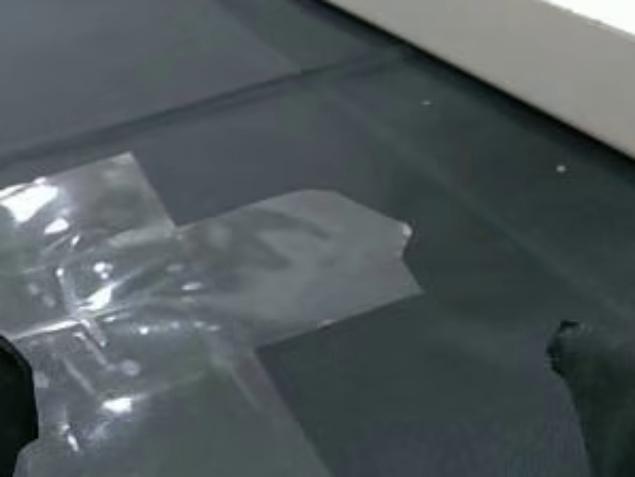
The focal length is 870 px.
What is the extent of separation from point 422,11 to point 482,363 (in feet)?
0.540

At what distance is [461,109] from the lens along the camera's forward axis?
285mm

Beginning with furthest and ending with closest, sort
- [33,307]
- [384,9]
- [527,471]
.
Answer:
[384,9] > [33,307] > [527,471]

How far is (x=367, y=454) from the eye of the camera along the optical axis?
0.169 m

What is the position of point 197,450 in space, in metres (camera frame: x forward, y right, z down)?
(0.171, -0.024, 0.042)

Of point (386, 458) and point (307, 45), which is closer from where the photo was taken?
point (386, 458)

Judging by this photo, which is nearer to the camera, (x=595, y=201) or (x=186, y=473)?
(x=186, y=473)

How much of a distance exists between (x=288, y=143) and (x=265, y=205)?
3.5 cm

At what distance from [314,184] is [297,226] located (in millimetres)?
22

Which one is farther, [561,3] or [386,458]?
[561,3]

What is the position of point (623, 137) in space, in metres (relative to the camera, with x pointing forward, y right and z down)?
(0.252, 0.085, -0.028)

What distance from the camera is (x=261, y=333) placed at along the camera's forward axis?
0.199m

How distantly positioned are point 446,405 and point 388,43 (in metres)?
0.187

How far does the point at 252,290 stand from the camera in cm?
21.2

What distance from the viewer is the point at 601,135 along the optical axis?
0.259 metres

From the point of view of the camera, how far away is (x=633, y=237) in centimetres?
22.3

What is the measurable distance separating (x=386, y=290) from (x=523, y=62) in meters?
0.107

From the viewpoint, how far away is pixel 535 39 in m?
0.269

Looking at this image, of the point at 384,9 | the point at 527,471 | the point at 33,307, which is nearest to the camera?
the point at 527,471

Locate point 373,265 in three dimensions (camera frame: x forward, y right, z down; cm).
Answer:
(21.9, 1.4, 0.7)

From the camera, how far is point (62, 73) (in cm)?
32.9

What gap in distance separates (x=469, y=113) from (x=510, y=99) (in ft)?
0.056

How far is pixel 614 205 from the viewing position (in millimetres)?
236
